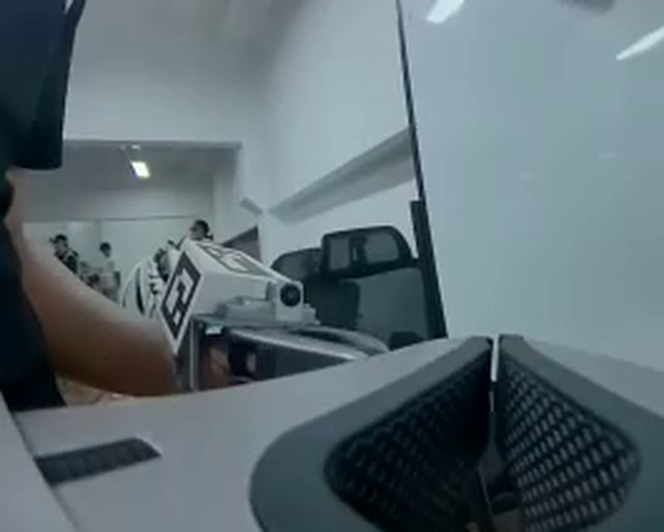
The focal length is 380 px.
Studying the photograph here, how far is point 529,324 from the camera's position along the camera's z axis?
47.0cm

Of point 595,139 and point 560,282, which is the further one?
point 560,282

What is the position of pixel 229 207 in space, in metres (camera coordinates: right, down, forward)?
(-1.175, -0.626, 4.579)

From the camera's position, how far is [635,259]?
0.963 ft

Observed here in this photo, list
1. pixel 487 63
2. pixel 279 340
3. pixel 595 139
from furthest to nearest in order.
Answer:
pixel 487 63, pixel 595 139, pixel 279 340

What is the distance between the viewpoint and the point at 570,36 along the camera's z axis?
0.302 metres

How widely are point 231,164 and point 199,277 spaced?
4.225 meters

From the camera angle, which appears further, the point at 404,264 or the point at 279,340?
the point at 404,264

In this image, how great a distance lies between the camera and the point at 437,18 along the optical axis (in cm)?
54.6

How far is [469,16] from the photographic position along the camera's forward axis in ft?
1.515

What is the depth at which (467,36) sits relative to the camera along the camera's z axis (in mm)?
479

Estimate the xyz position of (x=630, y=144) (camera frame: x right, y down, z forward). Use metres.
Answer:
(0.274, -0.105, 0.268)

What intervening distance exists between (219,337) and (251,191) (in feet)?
12.199

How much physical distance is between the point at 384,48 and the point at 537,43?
128.0 centimetres

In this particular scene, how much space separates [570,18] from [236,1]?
3.370 metres

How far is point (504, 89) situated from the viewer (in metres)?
0.424

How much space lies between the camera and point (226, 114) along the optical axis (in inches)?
147.28

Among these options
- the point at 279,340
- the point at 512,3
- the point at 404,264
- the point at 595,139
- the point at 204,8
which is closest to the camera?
the point at 279,340

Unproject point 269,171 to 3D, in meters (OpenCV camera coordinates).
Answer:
(-0.590, -0.820, 3.578)

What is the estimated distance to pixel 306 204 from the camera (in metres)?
3.027

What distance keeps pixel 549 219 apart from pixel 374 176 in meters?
1.589

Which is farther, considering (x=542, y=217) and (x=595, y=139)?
(x=542, y=217)

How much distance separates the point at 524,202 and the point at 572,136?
0.380 ft
